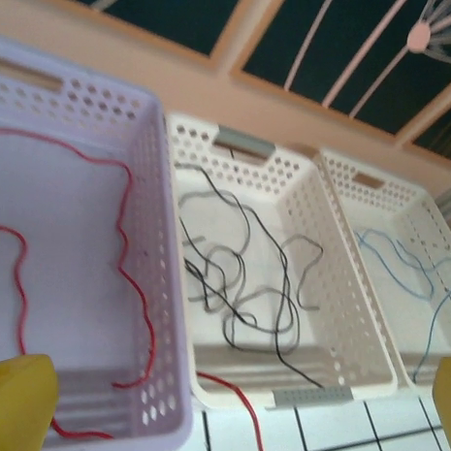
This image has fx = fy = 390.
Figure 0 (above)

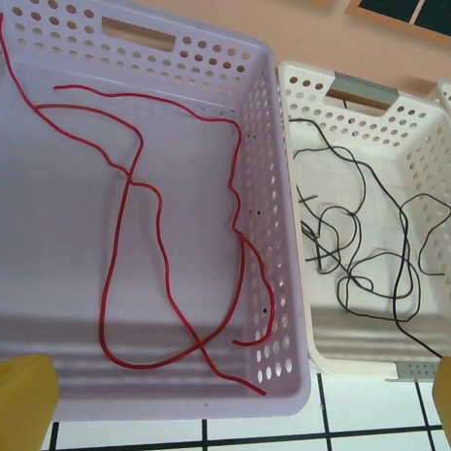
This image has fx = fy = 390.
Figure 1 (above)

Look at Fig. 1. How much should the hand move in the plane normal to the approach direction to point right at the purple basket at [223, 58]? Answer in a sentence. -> The in-plane displacement between the gripper axis and the purple basket at [223, 58] amounts to 0.8 inches to the left and 2.4 inches up.
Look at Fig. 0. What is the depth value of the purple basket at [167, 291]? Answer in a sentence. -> The distance from the camera to the purple basket at [167, 291] comes out to 11.4 inches.
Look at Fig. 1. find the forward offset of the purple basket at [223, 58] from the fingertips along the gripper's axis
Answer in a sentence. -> Looking down the gripper's axis, the fingertips are behind the purple basket at [223, 58] by 13.9 inches.
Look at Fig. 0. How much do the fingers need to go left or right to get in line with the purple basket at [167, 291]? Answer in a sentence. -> The lateral offset of the purple basket at [167, 291] from the gripper fingertips is 2.2 inches to the left.
